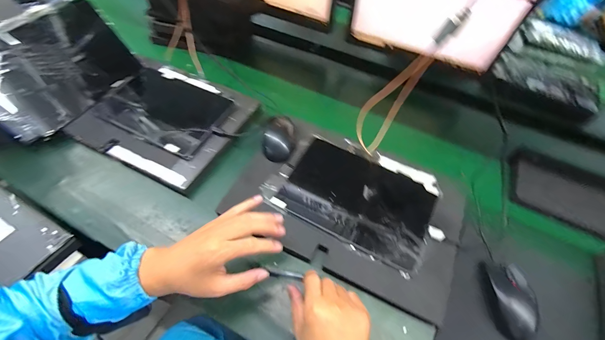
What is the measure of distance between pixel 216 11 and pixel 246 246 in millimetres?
610

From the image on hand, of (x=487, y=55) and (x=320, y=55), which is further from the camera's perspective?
(x=320, y=55)

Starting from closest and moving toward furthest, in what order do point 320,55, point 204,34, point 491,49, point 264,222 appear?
point 264,222 < point 491,49 < point 204,34 < point 320,55

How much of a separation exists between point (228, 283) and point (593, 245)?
603mm

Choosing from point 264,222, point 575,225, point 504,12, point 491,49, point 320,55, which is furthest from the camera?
point 320,55

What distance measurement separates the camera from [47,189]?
490 mm

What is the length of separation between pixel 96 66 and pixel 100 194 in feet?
0.912

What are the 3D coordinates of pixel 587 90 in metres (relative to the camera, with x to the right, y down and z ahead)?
(0.735, -0.204, 0.693)

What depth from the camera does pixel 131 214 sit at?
470 millimetres

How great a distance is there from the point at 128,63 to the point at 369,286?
0.672 m

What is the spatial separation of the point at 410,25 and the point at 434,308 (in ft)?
1.994

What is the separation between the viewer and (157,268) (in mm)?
328

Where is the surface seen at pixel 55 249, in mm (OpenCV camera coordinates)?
(-470, 151, 511)

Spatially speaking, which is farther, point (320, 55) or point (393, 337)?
point (320, 55)

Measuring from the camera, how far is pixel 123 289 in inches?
12.22

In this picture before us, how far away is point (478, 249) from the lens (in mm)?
457

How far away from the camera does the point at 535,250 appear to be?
0.447 m

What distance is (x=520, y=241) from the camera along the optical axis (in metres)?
0.453

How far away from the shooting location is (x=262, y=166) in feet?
1.663

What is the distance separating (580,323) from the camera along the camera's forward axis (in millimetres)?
400

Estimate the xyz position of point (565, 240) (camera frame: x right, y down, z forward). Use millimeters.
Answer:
(452, 122, 463)

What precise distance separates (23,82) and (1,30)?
0.083 metres

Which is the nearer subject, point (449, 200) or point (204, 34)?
point (449, 200)
